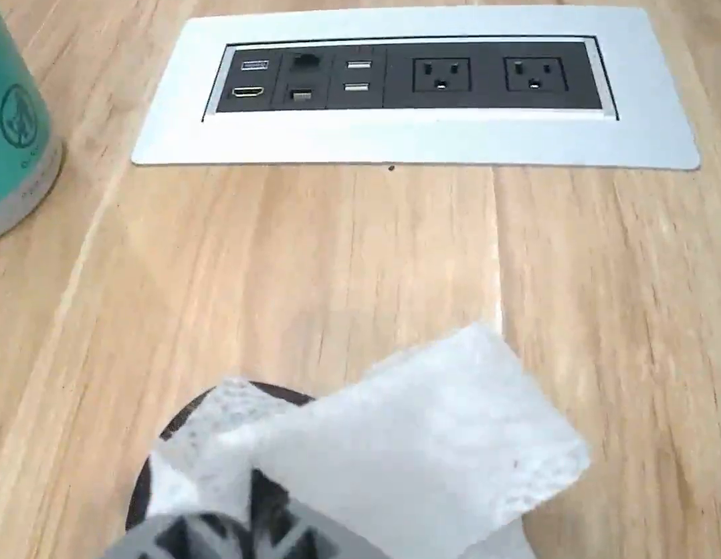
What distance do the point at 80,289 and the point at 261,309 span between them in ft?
0.25

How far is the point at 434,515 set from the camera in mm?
145

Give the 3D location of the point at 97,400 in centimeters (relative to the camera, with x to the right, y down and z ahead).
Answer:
(-9.3, 4.3, 21.9)

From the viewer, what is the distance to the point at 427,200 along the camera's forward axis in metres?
0.27

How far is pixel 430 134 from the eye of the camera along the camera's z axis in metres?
0.29

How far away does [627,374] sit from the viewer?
22.1cm

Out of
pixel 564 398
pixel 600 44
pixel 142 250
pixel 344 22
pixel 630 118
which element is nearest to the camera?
pixel 564 398

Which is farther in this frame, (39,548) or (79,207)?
(79,207)

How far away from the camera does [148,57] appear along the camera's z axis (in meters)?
0.35

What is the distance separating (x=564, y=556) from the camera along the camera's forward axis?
186 millimetres

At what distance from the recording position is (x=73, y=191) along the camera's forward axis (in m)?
0.28

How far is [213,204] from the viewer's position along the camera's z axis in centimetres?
27.5

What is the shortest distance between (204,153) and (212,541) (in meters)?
0.23

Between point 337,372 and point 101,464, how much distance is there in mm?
87

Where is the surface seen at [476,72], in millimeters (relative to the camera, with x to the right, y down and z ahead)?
(56, -99, 318)

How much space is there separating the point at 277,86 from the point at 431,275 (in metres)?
0.14

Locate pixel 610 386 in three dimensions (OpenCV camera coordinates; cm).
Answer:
(8.2, 3.4, 21.8)

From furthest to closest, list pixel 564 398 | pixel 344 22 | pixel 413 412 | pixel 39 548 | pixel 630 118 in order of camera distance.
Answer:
pixel 344 22
pixel 630 118
pixel 564 398
pixel 39 548
pixel 413 412

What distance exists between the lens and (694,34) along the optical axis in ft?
1.10

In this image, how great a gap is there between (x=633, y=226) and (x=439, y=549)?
16.4 centimetres

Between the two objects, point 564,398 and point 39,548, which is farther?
point 564,398

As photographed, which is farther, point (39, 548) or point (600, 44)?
point (600, 44)

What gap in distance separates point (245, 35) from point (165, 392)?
8.56 inches
